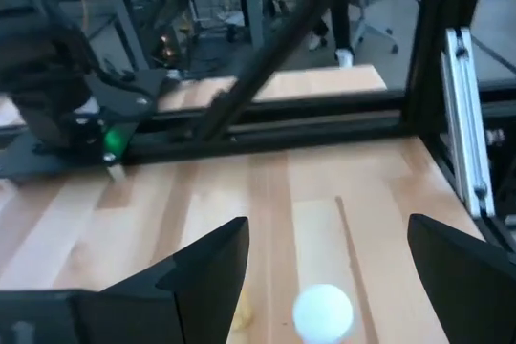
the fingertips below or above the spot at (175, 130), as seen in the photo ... below
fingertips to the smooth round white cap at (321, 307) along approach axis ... 13 mm
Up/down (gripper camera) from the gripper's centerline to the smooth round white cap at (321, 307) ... down
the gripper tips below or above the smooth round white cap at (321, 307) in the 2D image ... above
